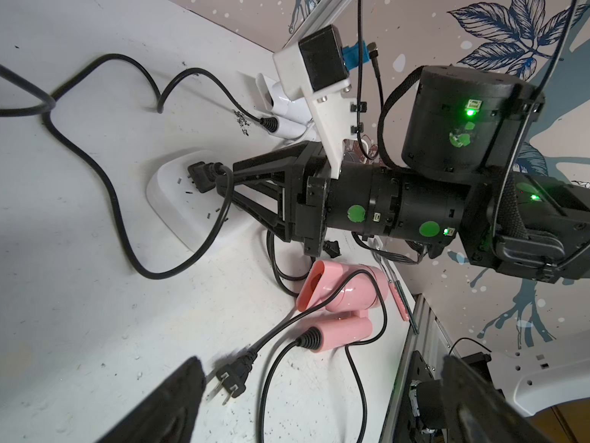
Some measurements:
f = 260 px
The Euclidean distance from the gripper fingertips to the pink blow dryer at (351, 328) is 0.28 meters.
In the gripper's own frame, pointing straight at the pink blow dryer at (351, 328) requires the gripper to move down.
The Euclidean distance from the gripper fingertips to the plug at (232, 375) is 0.17 meters.
